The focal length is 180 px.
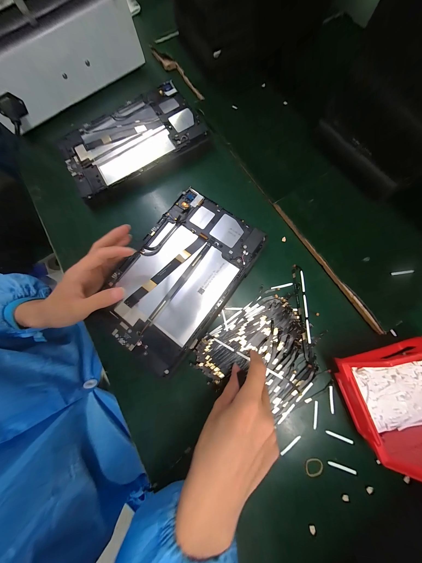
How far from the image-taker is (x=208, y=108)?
1.174 ft

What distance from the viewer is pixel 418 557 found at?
0.17m

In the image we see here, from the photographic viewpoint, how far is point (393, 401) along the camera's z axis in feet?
0.73

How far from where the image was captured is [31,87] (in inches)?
12.98

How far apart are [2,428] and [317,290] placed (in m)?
0.41

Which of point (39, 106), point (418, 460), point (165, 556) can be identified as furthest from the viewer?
point (39, 106)

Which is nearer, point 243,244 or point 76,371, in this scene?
point 243,244

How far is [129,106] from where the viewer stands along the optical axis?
1.118 ft

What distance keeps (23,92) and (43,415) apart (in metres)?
0.53

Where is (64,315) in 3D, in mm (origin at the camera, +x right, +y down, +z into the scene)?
(-177, 41, 221)

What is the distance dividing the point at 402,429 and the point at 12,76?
0.78 m

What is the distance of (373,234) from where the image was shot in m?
0.27

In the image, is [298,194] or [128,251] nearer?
[128,251]

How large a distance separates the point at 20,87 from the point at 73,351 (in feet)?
1.56

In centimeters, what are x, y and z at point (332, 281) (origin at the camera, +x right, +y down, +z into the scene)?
(17.7, 0.1, 26.7)

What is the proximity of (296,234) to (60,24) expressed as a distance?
51.0cm

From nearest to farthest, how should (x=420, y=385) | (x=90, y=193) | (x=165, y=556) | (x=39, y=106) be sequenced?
(x=165, y=556) < (x=420, y=385) < (x=90, y=193) < (x=39, y=106)

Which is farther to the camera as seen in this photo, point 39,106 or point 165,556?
point 39,106

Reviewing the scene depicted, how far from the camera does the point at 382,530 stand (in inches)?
7.47

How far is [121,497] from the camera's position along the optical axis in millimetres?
318

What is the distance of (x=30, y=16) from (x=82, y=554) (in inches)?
29.66

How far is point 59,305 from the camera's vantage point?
21.7cm

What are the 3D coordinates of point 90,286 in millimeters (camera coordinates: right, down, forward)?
(-155, 7, 236)
